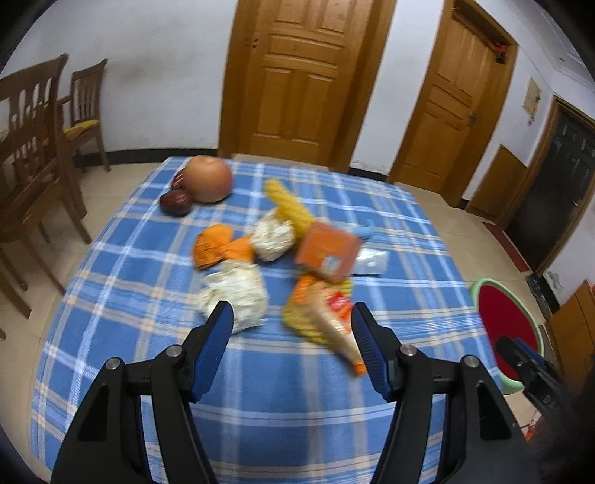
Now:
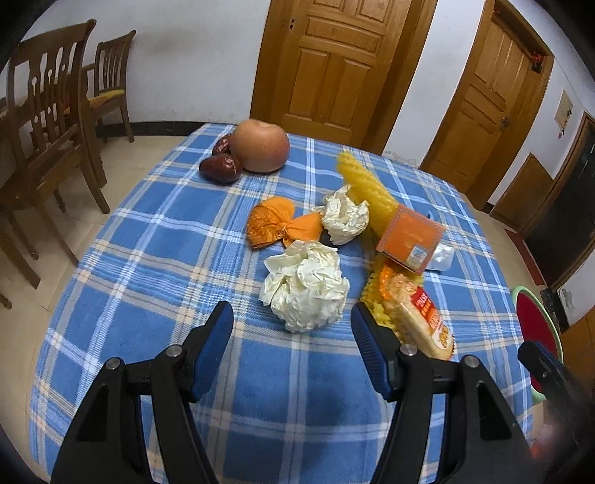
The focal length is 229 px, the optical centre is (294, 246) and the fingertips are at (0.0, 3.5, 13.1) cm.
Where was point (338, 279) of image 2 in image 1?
[251, 289]
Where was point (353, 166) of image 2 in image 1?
[276, 191]
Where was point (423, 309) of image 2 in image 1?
[341, 311]
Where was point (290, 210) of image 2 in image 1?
[227, 235]
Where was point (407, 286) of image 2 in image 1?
[323, 292]
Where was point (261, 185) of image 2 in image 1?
[210, 214]
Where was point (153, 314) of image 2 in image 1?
[124, 325]
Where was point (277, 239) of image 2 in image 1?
[218, 260]
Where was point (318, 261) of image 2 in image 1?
[237, 276]
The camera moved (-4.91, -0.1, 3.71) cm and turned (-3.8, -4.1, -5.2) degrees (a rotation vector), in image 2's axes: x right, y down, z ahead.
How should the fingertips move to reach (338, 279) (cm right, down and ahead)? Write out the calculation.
Match in image 1: (251, 289)
Lens distortion: small
With the camera's turn undone = (251, 289) rotated by (3.8, 4.1, 5.2) degrees = (265, 270)
Shift in x = 265 − 338 = -73 px
Pixels from centre = 265 − 294 = -29 px
Depth = (focal length × move right − pixels from centre × move ahead) / shift = (229 × (-4.91) − (-29) × 3.71) / (-73) = (-1124.39 − (-107.59)) / (-73) = -1016.8 / (-73) = 13.9 cm
Right of the camera = (x − centre x) × depth / focal length = (338 − 294) × 13.9 / 229 = 2.7 cm
Down from the camera = (y − centre y) × depth / focal length = (279 − 246) × 13.9 / 229 = 2.0 cm
From the fingertips = (right, down, depth) − fingertips = (2.7, 2.0, 13.9) − (0.0, 3.5, 13.1) = (2.7, -1.5, 0.8) cm
Would closing now pinch that exact spot? maybe
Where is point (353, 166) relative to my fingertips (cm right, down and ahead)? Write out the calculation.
Match in image 1: (276, 191)
Lens distortion: small
With the camera's turn undone = (276, 191) rotated by (3.8, 4.1, 5.2) degrees = (298, 174)
Shift in x = 298 − 353 = -55 px
Pixels from centre = 298 − 294 = 4 px
Depth = (focal length × move right − pixels from centre × move ahead) / shift = (229 × (-4.91) − 4 × 3.71) / (-55) = (-1124.39 − 14.84) / (-55) = -1139.23 / (-55) = 20.7 cm
Right of the camera ≈ 5.7 cm
Down from the camera ≈ -7.8 cm
From the fingertips = (right, down, depth) − fingertips = (5.7, -7.8, 20.7) − (0.0, 3.5, 13.1) = (5.7, -11.3, 7.6) cm
Would closing now pinch that exact spot? no
